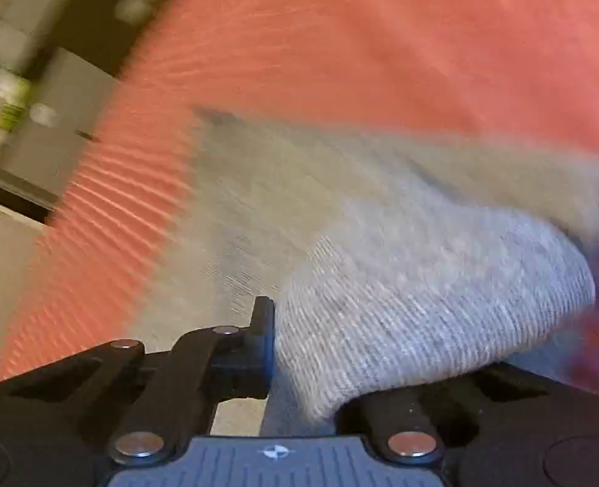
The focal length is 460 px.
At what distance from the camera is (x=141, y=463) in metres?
0.06

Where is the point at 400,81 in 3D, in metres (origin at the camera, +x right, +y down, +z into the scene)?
(0.054, -0.083, 0.224)

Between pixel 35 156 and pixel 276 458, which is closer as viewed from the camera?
pixel 276 458

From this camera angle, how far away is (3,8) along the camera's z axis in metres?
1.16

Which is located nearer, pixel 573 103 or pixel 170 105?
pixel 573 103

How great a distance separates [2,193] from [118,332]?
1582 mm

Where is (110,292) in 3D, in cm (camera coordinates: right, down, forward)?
(-15.6, 4.3, 35.7)

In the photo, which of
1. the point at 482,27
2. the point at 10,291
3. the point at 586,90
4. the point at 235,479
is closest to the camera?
the point at 235,479

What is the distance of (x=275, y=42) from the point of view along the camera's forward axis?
1.031ft

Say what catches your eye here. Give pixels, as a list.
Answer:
- pants [426,295]

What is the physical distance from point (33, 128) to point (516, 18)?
158.5 centimetres

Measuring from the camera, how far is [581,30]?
16.2cm

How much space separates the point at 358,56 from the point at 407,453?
9.35 inches

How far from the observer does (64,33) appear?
1.34 meters

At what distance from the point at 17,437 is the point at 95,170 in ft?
1.54

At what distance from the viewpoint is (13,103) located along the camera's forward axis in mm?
1402

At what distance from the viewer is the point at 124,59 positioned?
152.0 cm

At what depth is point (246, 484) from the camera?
5.4 cm
